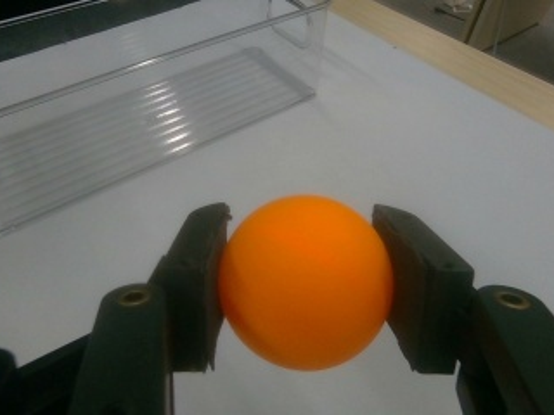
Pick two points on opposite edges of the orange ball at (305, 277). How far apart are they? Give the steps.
True span ≈ 3.6 cm
Edges: (305, 196), (305, 369)
Span in pixels = 369 - 196 = 173 px
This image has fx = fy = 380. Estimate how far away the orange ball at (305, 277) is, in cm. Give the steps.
Distance from the camera = focal length · true span / span in pixels = 380 · 3.6 / 173 = 7.9 cm
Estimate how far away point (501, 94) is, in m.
0.338
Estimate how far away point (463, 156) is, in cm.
26.0
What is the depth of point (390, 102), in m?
0.300
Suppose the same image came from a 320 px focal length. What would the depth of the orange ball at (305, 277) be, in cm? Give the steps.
Distance from the camera = focal length · true span / span in pixels = 320 · 3.6 / 173 = 6.7 cm
